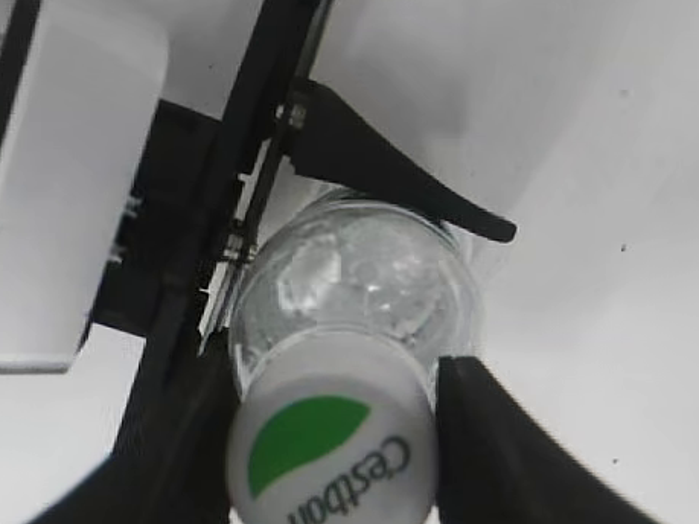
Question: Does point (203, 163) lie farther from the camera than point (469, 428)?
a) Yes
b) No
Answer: a

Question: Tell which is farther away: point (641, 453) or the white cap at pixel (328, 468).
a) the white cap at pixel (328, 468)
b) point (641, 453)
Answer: b

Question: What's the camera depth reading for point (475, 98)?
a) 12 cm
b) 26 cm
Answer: b

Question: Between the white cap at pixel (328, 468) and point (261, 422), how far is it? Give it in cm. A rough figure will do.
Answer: 1 cm

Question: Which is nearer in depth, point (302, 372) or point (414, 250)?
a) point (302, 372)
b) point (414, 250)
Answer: a

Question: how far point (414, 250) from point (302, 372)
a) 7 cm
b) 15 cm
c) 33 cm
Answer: a

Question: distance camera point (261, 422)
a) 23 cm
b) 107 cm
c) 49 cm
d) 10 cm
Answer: d

